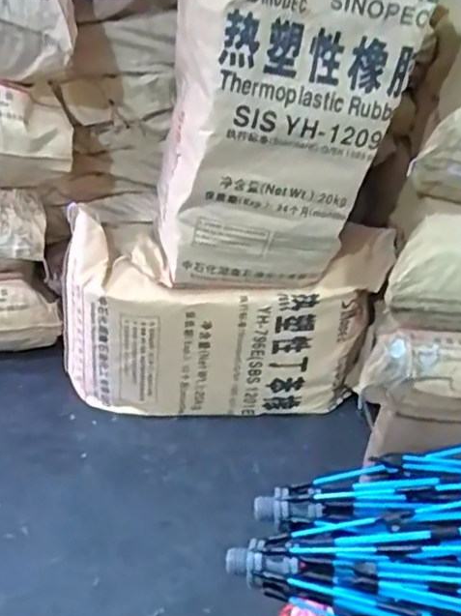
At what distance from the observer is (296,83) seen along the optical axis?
118.9 cm

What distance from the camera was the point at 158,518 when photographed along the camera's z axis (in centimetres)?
140.4

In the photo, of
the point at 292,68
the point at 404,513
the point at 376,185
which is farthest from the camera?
the point at 376,185

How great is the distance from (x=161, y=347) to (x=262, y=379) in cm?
25.6

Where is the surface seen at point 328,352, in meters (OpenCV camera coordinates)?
(0.230, 0.105, 1.581)

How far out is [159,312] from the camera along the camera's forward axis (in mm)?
1437

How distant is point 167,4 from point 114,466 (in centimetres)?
102.9

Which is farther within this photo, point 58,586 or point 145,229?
point 145,229

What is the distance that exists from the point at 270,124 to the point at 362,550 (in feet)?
3.23

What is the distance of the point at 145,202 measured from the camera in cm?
170.9

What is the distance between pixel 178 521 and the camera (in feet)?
4.59

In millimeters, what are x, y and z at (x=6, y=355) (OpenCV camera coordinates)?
(-601, 127, 1772)

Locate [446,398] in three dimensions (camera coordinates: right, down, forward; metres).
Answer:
(0.117, 0.049, 0.364)

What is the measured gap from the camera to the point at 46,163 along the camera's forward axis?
1465mm

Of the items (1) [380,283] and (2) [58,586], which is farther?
(1) [380,283]

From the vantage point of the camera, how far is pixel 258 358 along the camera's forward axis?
153.7 centimetres

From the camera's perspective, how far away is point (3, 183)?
1498 mm

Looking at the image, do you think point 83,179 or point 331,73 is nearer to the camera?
point 331,73

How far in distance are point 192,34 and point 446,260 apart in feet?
2.25

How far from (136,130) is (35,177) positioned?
0.28m

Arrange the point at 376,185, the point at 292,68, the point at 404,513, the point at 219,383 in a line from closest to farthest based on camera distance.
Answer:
the point at 404,513, the point at 292,68, the point at 219,383, the point at 376,185

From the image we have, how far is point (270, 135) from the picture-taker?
1218 mm

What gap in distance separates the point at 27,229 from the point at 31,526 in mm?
701
